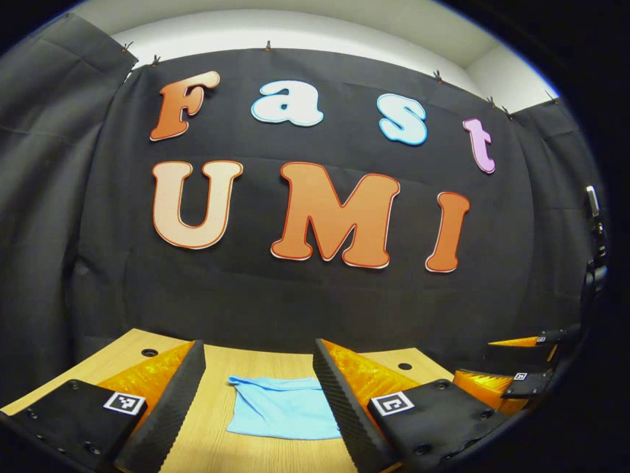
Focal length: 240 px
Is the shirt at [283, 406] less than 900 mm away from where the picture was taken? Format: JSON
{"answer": true}
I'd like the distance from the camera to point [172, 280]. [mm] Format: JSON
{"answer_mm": 654}
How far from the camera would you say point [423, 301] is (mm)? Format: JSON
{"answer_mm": 806}
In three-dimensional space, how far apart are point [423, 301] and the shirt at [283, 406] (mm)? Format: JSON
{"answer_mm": 644}
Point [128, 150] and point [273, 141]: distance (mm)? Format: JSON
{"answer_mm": 532}
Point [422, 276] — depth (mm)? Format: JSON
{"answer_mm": 784}
